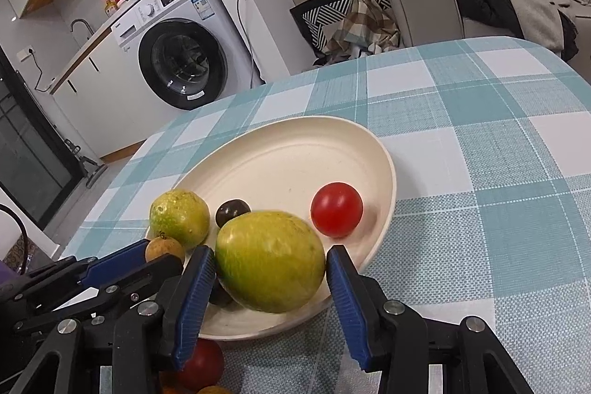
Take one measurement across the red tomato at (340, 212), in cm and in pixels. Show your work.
Actual size ~ 3.0 cm
Edges: (315, 193), (357, 225)
Size in the image = sqrt((357 - 315)**2 + (225 - 193)**2) = 53 px
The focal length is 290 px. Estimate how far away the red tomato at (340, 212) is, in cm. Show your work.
Distance = focal length * actual size / size in the image = 290 * 3.0 / 53 = 16.4 cm
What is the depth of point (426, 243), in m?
0.142
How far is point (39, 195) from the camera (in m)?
1.750
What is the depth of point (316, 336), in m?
0.133
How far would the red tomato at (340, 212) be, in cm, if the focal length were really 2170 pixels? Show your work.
Distance = focal length * actual size / size in the image = 2170 * 3.0 / 53 = 122.8 cm
